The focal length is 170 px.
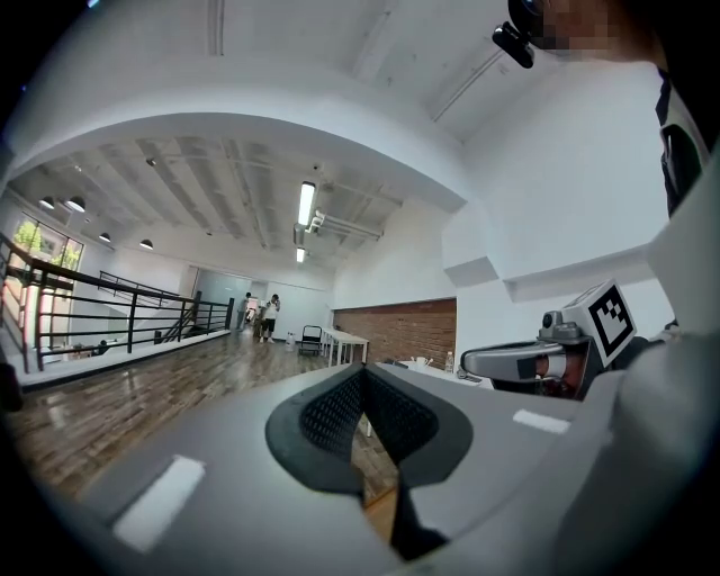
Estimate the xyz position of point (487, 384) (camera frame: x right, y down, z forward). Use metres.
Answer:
(0.865, 0.705, 0.915)

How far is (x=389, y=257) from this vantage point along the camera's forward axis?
2.753 metres

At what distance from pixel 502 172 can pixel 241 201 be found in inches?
188.79

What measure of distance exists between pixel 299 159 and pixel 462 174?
2.323m

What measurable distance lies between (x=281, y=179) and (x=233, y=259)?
138.23 inches

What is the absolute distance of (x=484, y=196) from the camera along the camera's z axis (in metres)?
1.200

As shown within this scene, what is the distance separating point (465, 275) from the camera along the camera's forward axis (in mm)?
1227

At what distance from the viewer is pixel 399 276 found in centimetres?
238.2

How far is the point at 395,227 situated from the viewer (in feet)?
9.036

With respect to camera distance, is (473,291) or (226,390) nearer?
(473,291)

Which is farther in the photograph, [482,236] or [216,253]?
[216,253]

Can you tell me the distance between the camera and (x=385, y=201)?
2.817 meters

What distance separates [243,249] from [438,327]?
5.852 meters

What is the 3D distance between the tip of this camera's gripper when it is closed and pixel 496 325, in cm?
130.5

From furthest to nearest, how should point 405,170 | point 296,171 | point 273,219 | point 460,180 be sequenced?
point 273,219 → point 296,171 → point 460,180 → point 405,170

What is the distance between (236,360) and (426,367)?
3.394m

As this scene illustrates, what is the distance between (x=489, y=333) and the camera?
1.020 m

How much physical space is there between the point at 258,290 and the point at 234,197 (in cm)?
310.0

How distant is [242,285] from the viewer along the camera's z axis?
4.832 meters

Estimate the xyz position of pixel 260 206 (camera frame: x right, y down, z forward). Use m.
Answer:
(-2.399, -1.794, 3.448)

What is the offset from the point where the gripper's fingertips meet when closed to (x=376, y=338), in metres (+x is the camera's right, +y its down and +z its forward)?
(0.239, 0.948, 2.859)

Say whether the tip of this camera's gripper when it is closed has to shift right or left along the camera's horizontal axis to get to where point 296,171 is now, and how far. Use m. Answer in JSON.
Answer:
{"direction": "left", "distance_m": 1.067}

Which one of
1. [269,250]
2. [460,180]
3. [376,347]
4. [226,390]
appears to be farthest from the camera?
[269,250]

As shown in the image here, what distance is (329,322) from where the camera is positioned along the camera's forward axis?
567.2 centimetres

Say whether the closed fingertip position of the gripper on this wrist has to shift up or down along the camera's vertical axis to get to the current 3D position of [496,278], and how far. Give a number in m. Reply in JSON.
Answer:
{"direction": "up", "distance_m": 0.083}

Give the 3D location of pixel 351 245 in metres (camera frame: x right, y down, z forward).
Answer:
(-0.292, -0.979, 4.432)

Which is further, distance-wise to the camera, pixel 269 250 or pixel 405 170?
pixel 269 250
